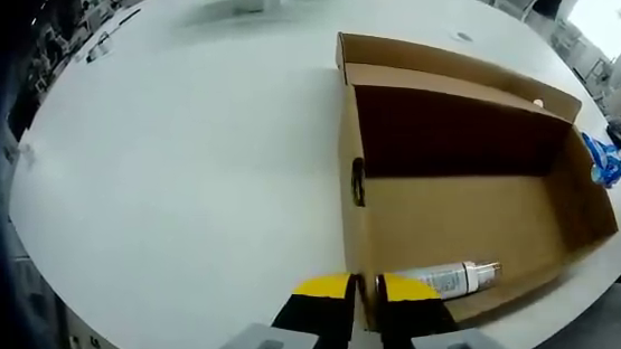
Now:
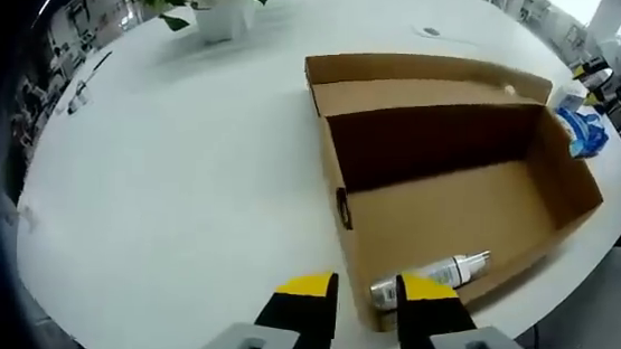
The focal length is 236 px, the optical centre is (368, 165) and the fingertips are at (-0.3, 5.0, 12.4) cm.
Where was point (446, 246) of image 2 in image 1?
[458, 250]
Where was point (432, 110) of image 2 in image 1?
[463, 102]
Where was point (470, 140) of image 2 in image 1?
[495, 144]
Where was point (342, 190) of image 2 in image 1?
[360, 163]
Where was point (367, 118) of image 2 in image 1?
[396, 95]
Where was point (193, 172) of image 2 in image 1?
[202, 134]
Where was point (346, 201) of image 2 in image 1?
[362, 176]
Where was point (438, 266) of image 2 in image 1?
[446, 270]
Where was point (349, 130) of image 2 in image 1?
[376, 104]
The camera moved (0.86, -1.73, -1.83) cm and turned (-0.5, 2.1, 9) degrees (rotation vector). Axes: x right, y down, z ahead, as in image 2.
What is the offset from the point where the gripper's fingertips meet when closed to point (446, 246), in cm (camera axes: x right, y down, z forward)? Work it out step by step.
Match in image 1: (458, 250)
Lens distortion: too large to triangulate
Depth by eye ~ 22.1 cm
Right of the camera ~ 7.9 cm
Down from the camera ~ 8.3 cm
From the fingertips = (right, down, depth) - fingertips = (7.9, 8.3, 22.1) - (-0.3, 5.0, 12.4) = (8.2, 3.3, 9.7) cm
Would the fingertips close on that exact spot? no
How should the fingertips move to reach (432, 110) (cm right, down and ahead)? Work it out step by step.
Match in image 1: (463, 102)
Lens distortion: too large to triangulate
Depth by eye ~ 20.4 cm
Right of the camera ~ 5.8 cm
Down from the camera ~ -5.0 cm
From the fingertips = (right, down, depth) - fingertips = (5.8, -5.0, 20.4) - (-0.3, 5.0, 12.4) = (6.1, -10.0, 8.0) cm
Would the fingertips close on that exact spot? no
